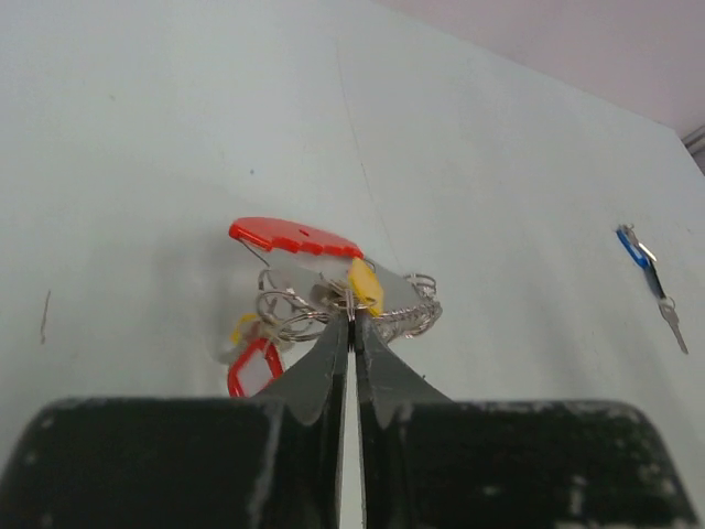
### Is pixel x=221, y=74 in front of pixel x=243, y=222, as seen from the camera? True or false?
false

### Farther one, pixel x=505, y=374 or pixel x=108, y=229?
Pixel x=505, y=374 is deeper.

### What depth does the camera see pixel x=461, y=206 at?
Depth: 36.9 centimetres.

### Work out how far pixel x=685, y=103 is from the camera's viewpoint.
68.4 centimetres from the camera.

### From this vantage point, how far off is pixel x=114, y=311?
Depth: 20.7 centimetres.

